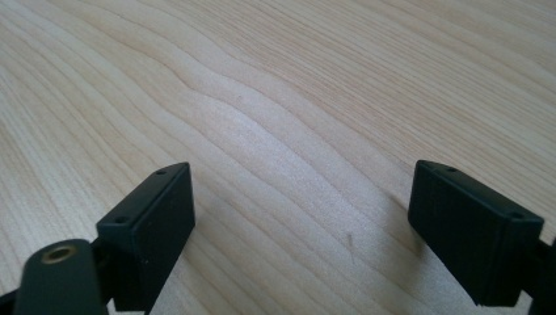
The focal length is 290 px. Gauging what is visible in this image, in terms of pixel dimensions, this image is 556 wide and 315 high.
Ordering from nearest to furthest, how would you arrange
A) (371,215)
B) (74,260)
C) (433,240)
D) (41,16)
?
(74,260)
(433,240)
(371,215)
(41,16)

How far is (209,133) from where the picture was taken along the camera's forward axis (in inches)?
4.77

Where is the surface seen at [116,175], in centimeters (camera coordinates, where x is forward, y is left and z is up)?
(11.1, 6.3, -0.7)

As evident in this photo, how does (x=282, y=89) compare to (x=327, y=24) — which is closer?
(x=282, y=89)

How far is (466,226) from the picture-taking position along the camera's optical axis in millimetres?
69

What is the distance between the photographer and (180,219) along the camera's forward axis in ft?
0.261

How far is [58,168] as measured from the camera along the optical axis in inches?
4.41

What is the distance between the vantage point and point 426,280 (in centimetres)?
9.4

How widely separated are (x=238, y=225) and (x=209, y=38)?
10.1 cm

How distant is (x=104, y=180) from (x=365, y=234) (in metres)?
0.101

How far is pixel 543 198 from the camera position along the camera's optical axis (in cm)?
10.9

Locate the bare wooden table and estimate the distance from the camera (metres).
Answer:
[276,99], 0.131 metres

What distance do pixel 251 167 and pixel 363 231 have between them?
0.049 m

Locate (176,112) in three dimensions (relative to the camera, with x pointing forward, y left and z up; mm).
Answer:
(126, 45, 20)

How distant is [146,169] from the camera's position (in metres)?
0.112

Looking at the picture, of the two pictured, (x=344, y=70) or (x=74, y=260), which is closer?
(x=74, y=260)

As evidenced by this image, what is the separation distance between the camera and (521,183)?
0.367ft

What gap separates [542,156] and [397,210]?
0.227ft
